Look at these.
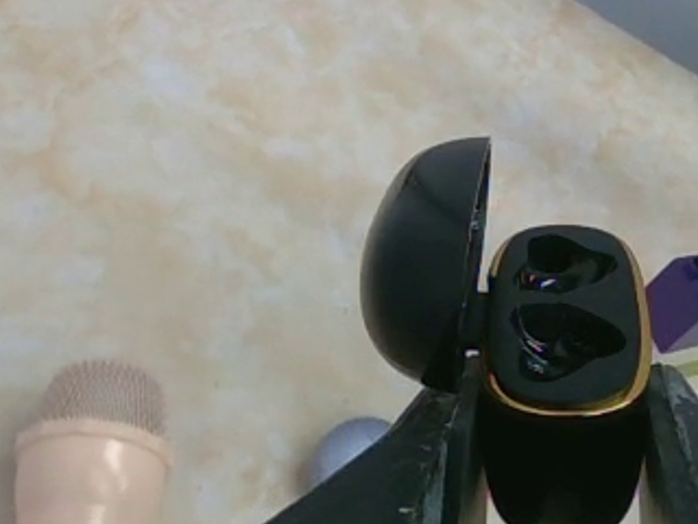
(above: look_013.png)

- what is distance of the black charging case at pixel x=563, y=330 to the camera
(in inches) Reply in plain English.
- The black charging case at pixel x=563, y=330 sits 4.9 inches from the camera.
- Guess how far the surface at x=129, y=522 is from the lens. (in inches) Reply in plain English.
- Measured from the camera, the surface at x=129, y=522 is 13.0 inches away.
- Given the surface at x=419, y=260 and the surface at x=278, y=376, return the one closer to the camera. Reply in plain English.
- Weighing the surface at x=419, y=260 against the surface at x=278, y=376 for camera distance, the nearer is the surface at x=419, y=260.
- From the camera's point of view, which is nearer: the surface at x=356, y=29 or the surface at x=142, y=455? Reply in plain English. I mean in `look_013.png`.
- Depth-wise, of the surface at x=356, y=29 and the surface at x=142, y=455, the nearer is the surface at x=142, y=455.
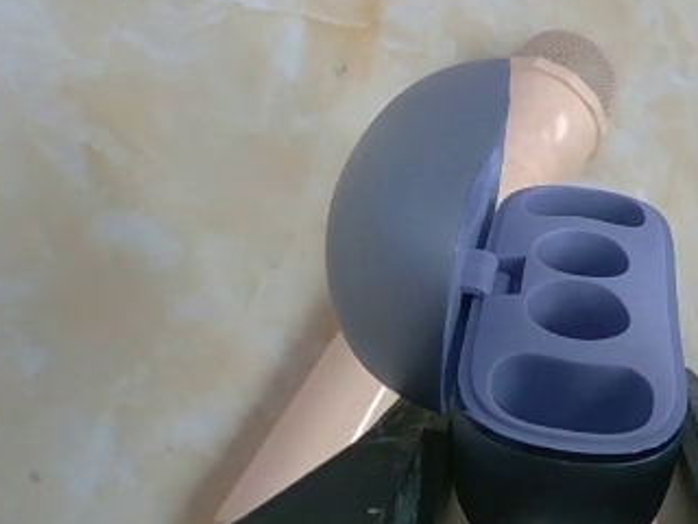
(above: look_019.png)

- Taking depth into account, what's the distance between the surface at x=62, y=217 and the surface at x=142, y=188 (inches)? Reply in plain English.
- The vector from the surface at x=62, y=217 to the surface at x=142, y=188 has a length of 1.0 inches.
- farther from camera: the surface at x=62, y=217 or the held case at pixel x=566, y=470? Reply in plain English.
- Of the pair the surface at x=62, y=217 and the held case at pixel x=566, y=470, the one farther out is the surface at x=62, y=217.
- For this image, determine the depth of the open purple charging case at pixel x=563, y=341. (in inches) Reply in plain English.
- The open purple charging case at pixel x=563, y=341 has a depth from the camera of 4.3 inches.
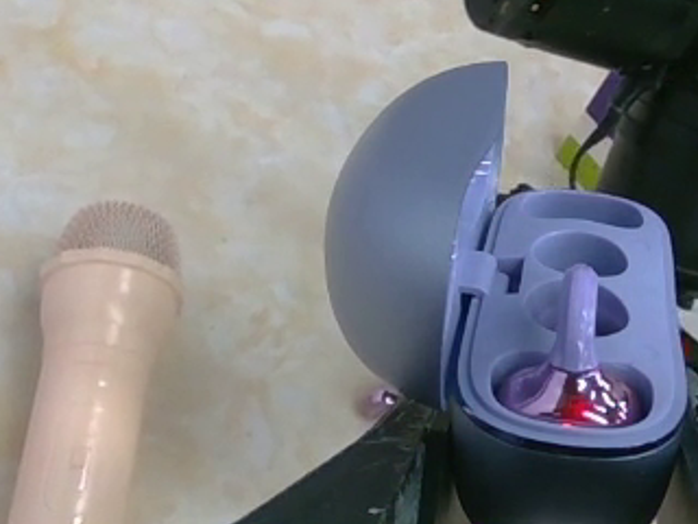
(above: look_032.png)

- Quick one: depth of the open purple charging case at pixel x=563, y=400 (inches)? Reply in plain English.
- Relative to the camera, the open purple charging case at pixel x=563, y=400 sits at a depth of 4.1 inches.
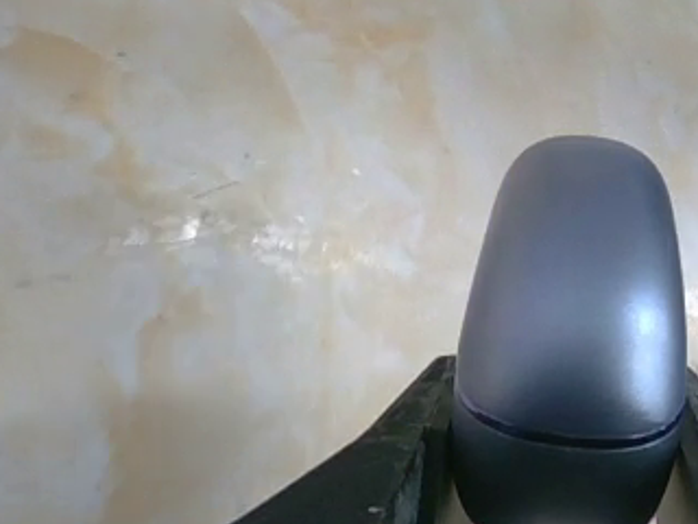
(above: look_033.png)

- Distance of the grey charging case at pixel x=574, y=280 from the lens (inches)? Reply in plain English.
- Relative to the camera, the grey charging case at pixel x=574, y=280 sits at a depth of 4.3 inches.
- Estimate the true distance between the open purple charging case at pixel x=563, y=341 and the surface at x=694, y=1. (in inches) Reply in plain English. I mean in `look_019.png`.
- The distance from the open purple charging case at pixel x=563, y=341 to the surface at x=694, y=1 is 15.7 inches.
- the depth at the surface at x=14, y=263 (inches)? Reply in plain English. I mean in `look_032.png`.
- The distance between the camera and the surface at x=14, y=263 comes out to 15.8 inches.
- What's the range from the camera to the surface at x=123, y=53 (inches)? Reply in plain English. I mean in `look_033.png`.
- Seen from the camera, the surface at x=123, y=53 lies at a depth of 8.2 inches.
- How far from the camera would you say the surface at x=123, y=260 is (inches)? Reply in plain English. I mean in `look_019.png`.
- The picture puts the surface at x=123, y=260 at a depth of 11.4 inches.
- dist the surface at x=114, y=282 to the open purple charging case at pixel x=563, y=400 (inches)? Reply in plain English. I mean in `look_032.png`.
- The distance of the surface at x=114, y=282 from the open purple charging case at pixel x=563, y=400 is about 10.7 inches.
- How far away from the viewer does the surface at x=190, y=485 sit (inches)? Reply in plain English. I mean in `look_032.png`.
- The distance from the camera to the surface at x=190, y=485 is 14.4 inches.
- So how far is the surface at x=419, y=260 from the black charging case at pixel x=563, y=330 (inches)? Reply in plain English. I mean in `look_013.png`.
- From the surface at x=419, y=260 to the black charging case at pixel x=563, y=330 it is 0.8 inches.
